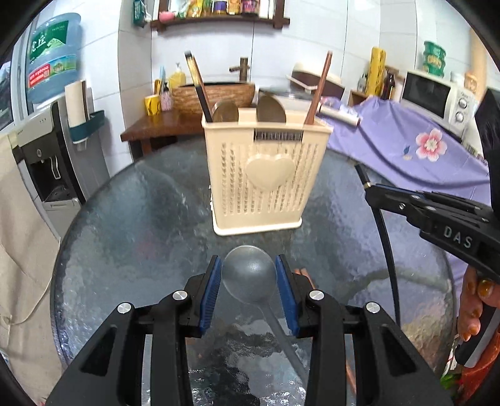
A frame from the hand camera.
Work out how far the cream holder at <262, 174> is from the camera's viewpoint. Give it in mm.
It's roughly 211 millimetres from the lens.
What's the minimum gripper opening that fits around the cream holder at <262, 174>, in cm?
Just about 5.9 centimetres.
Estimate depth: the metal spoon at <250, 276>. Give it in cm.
The camera is 12.3 centimetres from the metal spoon at <250, 276>.
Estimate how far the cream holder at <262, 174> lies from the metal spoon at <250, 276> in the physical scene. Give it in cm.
Roughly 12.3 centimetres.
